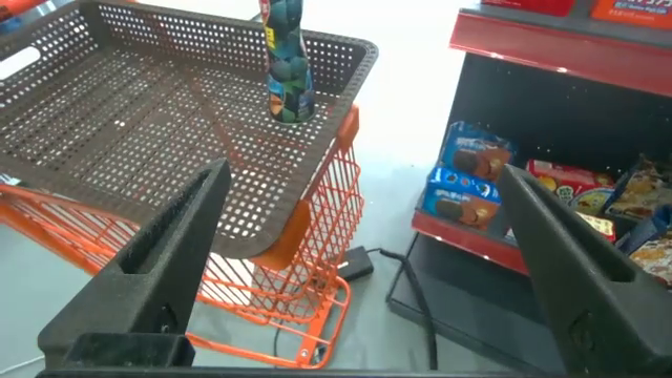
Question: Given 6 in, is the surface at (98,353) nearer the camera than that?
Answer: Yes

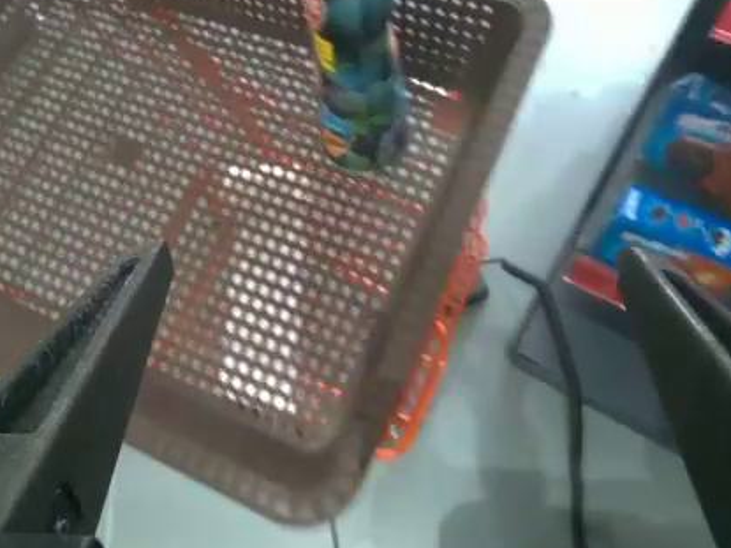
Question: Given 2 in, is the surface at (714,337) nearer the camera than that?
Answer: No

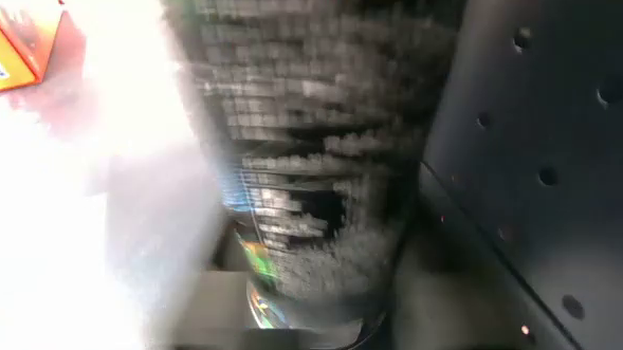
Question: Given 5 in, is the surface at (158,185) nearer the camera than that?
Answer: No

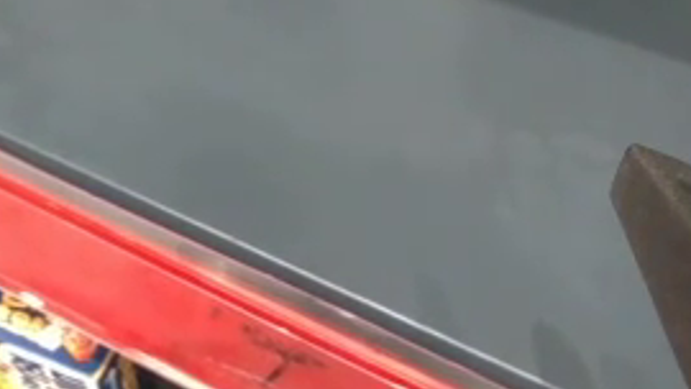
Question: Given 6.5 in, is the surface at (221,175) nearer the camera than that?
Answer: No

